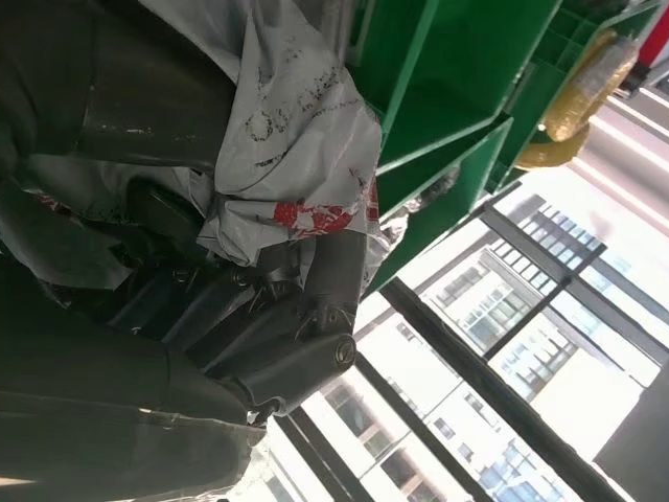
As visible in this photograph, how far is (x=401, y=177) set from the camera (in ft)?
2.225

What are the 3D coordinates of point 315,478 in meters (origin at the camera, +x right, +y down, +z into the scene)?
(-0.127, 1.470, 2.872)

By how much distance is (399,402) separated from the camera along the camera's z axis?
3.256 m

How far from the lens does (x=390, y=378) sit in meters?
3.391

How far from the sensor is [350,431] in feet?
10.198

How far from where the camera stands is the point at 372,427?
3145 millimetres

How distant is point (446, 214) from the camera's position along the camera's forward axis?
36.63 inches

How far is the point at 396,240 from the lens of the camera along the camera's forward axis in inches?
32.26

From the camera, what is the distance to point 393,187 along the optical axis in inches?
26.42

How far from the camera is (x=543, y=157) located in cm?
104.3
